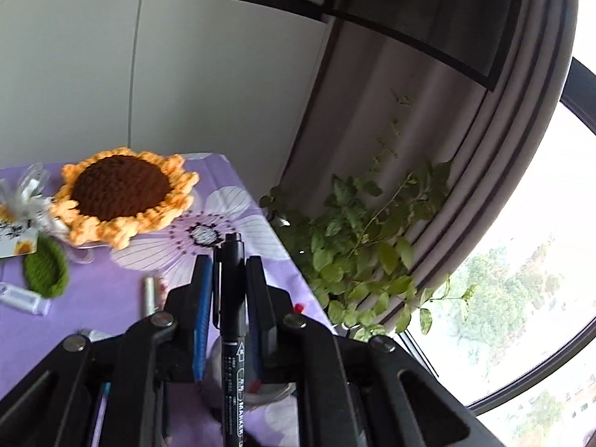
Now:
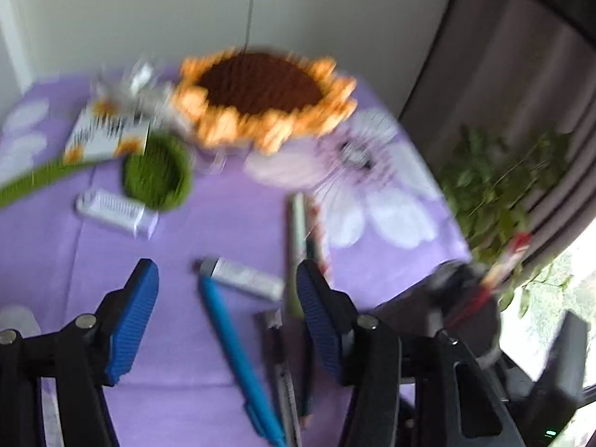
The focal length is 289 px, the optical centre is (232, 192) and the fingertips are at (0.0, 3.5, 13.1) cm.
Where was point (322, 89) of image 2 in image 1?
[171, 182]
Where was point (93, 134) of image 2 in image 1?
out of view
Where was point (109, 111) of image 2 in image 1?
[9, 216]
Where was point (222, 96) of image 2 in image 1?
[87, 205]
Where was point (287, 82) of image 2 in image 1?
[134, 188]
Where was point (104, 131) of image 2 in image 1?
[7, 232]
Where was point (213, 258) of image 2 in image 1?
[88, 330]
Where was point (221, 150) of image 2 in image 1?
[90, 246]
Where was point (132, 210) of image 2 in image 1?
[31, 297]
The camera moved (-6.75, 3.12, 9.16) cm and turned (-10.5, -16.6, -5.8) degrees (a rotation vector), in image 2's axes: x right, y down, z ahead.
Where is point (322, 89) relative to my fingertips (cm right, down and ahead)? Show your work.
Match in image 1: (171, 182)
Lens distortion: too large to triangulate
Depth ≈ 28.7 cm
Right of the camera ≈ 9.7 cm
Down from the camera ≈ -11.1 cm
From the fingertips = (right, down, depth) - fingertips = (9.7, -11.1, 28.7) - (0.0, 3.5, 13.1) = (9.7, -14.6, 15.6) cm
Between the fingers? no
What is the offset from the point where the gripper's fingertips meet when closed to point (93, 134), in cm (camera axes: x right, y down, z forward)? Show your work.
Match in image 1: out of view, so can't triangulate
Depth ≈ 26.4 cm
Right of the camera ≈ -14.0 cm
Down from the camera ≈ -5.9 cm
From the fingertips = (right, down, depth) - fingertips = (-14.0, -5.9, 26.4) - (0.0, 3.5, 13.1) = (-14.0, -9.4, 13.3) cm
Between the fingers? no
